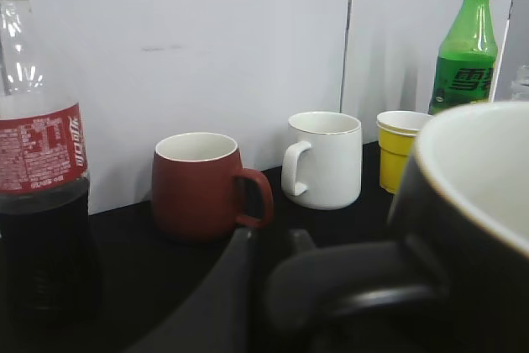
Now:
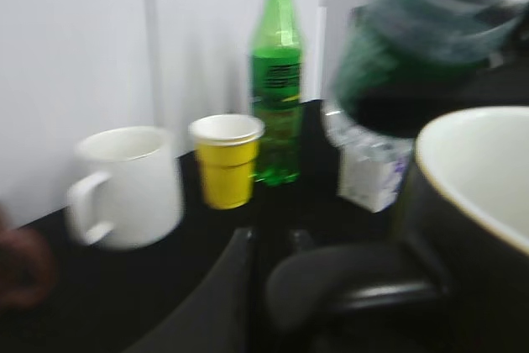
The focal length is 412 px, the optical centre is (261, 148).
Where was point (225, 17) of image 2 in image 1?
[411, 25]
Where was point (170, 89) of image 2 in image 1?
[353, 86]
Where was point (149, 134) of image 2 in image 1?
[341, 119]
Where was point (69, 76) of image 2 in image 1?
[283, 67]
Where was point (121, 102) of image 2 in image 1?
[315, 93]
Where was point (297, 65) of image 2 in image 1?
[489, 69]
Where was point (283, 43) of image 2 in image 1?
[478, 47]
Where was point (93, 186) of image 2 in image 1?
[302, 150]
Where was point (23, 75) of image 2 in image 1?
[254, 62]
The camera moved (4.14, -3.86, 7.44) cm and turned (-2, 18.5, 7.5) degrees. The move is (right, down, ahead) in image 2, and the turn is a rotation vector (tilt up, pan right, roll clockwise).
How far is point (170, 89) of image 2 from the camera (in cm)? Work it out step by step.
In image 1: (353, 86)
Lens distortion: small
Corrected for the turn = (353, 86) rotated by (2, -18.5, -7.5) degrees = (209, 70)
Disparity in x = 209 - 170 = 39 px
Pixels from centre = 209 - 261 = -52 px
Depth = (focal length × move right - pixels from centre × move ahead) / disparity = (412 × 4.14 - (-52) × 7.44) / 39 = (1705.68 - (-386.88)) / 39 = 2092.56 / 39 = 53.7 cm
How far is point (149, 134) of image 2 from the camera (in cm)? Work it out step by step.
In image 1: (341, 119)
Lens distortion: small
Corrected for the turn = (341, 119) rotated by (2, -18.5, -7.5) degrees = (202, 103)
Disparity in x = 202 - 149 = 53 px
Pixels from centre = 202 - 261 = -59 px
Depth = (focal length × move right - pixels from centre × move ahead) / disparity = (412 × 4.14 - (-59) × 7.44) / 53 = (1705.68 - (-438.96)) / 53 = 2144.64 / 53 = 40.5 cm
